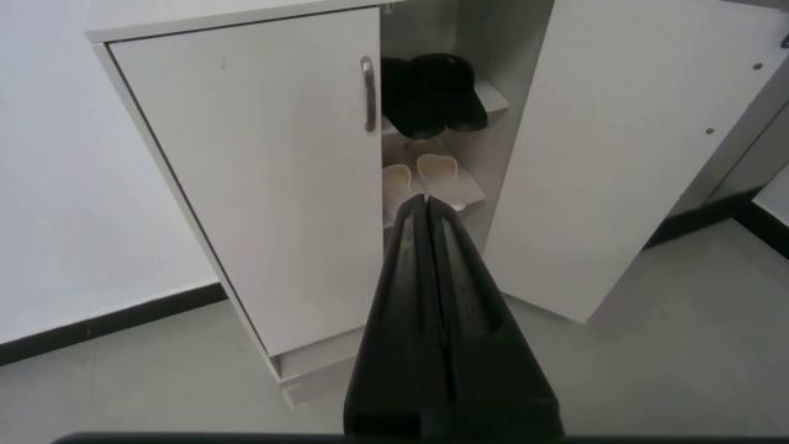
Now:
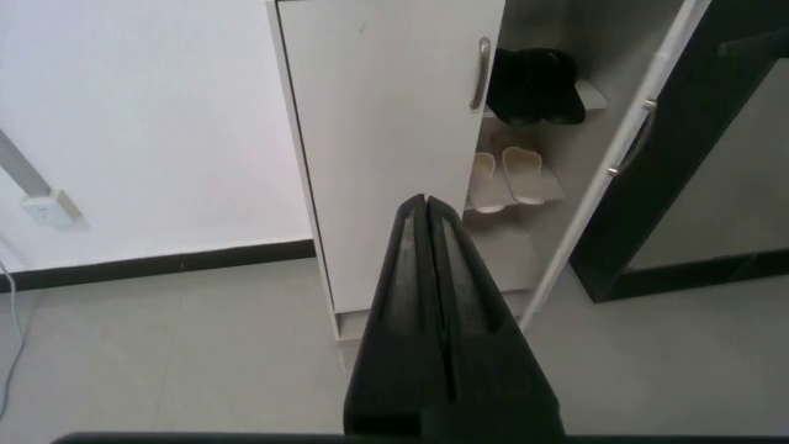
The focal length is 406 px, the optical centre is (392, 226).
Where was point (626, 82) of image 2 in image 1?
[521, 80]
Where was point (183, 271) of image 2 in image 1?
[92, 338]
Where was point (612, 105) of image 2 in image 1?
[512, 103]
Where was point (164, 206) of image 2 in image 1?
[52, 272]
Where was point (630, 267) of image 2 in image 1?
hidden
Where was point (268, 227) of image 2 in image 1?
[183, 273]
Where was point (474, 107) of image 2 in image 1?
[369, 130]
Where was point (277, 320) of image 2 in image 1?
[210, 371]
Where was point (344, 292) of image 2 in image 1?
[273, 333]
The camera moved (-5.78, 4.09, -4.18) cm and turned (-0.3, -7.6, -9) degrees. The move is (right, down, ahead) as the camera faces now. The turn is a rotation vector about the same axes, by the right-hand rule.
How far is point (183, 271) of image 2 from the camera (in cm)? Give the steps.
Match in image 1: (92, 338)
Lens distortion: small
Corrected for the turn = (92, 338) rotated by (0.3, 7.6, 9) degrees = (156, 286)
Parallax in x = 156 - 183 = -27 px
Pixels from centre = 156 - 392 = -236 px
Depth = (focal length × move right - pixels from centre × move ahead) / parallax = (406 × (-5.78) - (-236) × (-4.18)) / (-27) = (-2346.68 - 986.48) / (-27) = -3333.16 / (-27) = 123.5 cm
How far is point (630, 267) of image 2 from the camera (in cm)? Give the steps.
Match in image 1: hidden, so can't triangulate
Depth by eye ≈ 106.9 cm
